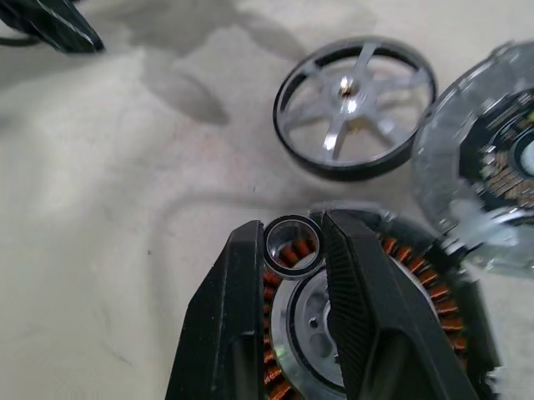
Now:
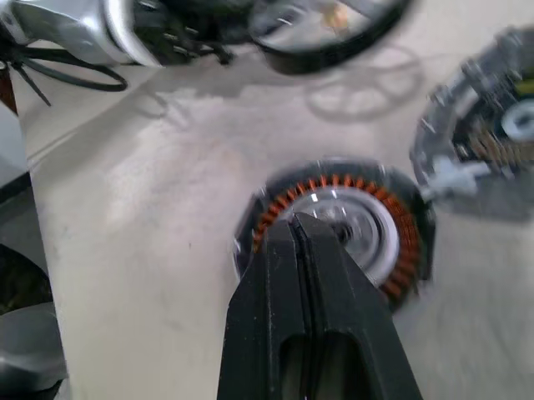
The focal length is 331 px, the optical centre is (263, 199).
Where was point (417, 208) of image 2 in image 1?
moved
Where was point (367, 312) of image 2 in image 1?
on the gripper
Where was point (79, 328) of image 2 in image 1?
out of view
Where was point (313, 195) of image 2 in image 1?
hidden
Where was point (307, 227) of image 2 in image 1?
on the gripper
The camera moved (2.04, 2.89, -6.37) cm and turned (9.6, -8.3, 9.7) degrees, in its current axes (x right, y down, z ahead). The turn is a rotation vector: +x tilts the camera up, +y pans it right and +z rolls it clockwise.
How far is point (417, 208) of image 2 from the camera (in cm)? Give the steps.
Same point in image 1: it moved, so can't triangulate
Depth by eye ≈ 12.5 cm
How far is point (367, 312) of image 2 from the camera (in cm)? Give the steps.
Same point in image 1: it moves with the camera, so can't triangulate
Depth by eye ≈ 6.1 cm
